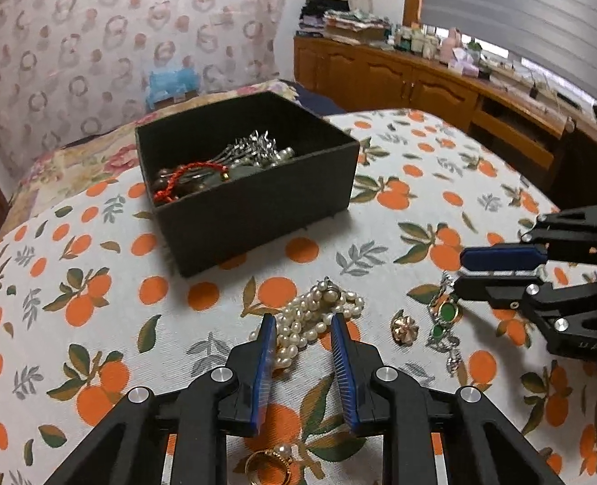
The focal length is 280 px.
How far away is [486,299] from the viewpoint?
0.424 ft

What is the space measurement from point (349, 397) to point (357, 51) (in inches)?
71.38

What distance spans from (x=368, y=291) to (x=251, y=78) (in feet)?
6.933

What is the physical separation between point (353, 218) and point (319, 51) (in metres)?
1.973

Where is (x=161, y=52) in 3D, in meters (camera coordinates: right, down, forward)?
(-0.929, -1.290, 1.384)

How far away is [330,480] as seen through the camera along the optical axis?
88 millimetres

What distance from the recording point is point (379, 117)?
0.333 m

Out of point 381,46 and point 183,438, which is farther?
point 381,46

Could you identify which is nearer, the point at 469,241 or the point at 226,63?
the point at 469,241

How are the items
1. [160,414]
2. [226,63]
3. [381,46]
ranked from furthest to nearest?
[226,63]
[381,46]
[160,414]

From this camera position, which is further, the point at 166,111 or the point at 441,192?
the point at 166,111

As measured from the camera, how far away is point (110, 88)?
1320mm

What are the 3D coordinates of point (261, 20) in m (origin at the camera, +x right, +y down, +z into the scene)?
(-0.275, -1.605, 1.521)

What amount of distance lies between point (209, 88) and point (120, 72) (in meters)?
0.675

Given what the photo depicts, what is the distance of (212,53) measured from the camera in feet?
5.123

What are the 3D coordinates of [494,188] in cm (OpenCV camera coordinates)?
(21.2, -6.1, 24.3)

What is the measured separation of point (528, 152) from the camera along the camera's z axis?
814 millimetres

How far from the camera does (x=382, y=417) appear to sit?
0.202ft

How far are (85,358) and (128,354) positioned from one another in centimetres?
3.4

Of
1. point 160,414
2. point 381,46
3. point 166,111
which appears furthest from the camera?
point 381,46

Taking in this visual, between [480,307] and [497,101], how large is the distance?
47.39 inches

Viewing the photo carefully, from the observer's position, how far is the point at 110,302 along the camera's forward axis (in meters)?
0.145

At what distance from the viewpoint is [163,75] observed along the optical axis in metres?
1.487
